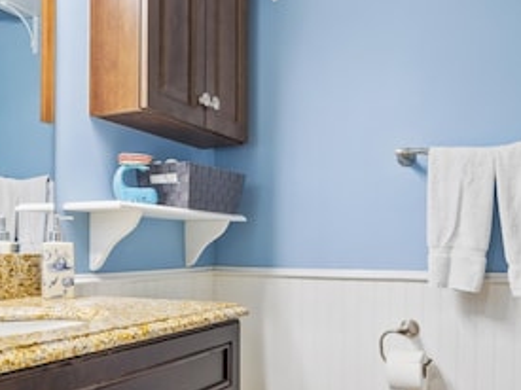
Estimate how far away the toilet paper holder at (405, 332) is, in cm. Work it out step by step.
Opposite edges: (378, 351), (419, 325)
True span ≈ 15.4 cm
Span in pixels = √((419 - 378)² + (351 - 325)²) = 49 px
Focal length ≈ 560 px
Distance from the camera = focal length · true span / span in pixels = 560 · 15.4 / 49 = 176.0 cm
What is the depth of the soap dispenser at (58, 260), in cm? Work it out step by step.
Opposite edges: (57, 211), (58, 298)
True span ≈ 21.8 cm
Span in pixels = √((58 - 57)² + (298 - 211)²) = 87 px
Distance from the camera = focal length · true span / span in pixels = 560 · 21.8 / 87 = 140.3 cm
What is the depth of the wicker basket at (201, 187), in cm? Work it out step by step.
Opposite edges: (147, 178), (243, 193)
True span ≈ 29.2 cm
Span in pixels = √((243 - 147)² + (193 - 178)²) = 97 px
Distance from the camera = focal length · true span / span in pixels = 560 · 29.2 / 97 = 168.6 cm
